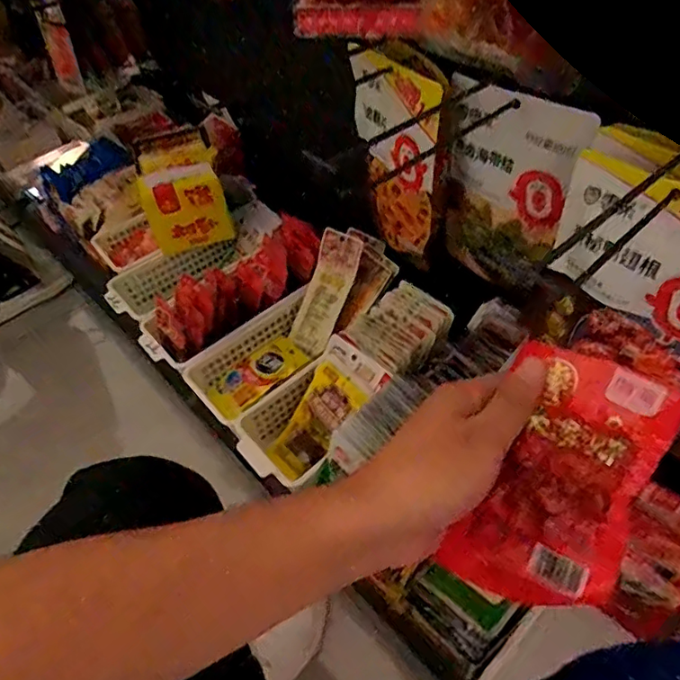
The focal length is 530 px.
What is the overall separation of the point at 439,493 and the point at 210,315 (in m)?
0.572

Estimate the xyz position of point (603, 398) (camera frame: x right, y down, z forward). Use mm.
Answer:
(138, 31, 277)

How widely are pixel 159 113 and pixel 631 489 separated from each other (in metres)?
1.247

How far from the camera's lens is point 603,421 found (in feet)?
0.896

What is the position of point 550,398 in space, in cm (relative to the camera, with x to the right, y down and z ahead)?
(11.5, 3.2, 29.1)

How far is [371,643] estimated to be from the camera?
0.674 m

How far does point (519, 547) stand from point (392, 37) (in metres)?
0.507

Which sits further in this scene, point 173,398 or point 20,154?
point 20,154

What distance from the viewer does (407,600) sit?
1.761 feet

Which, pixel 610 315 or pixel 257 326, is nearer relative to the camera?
pixel 610 315

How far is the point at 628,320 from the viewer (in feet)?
1.576

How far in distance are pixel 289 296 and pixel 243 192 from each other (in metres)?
0.338

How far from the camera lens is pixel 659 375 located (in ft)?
1.572

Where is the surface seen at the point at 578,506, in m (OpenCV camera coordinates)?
(0.119, 0.083, 0.265)

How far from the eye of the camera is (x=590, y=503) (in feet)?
0.860

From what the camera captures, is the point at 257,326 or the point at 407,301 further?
the point at 257,326

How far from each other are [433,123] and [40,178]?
0.876 m

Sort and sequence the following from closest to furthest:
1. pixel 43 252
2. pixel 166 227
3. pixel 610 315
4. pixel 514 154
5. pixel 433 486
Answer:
pixel 433 486, pixel 610 315, pixel 514 154, pixel 166 227, pixel 43 252

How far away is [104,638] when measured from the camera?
0.249m

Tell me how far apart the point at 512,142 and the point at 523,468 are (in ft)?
1.257

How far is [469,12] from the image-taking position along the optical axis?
1.525ft

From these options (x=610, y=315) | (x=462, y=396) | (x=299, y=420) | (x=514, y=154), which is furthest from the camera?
(x=299, y=420)

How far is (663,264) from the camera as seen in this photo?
0.435m
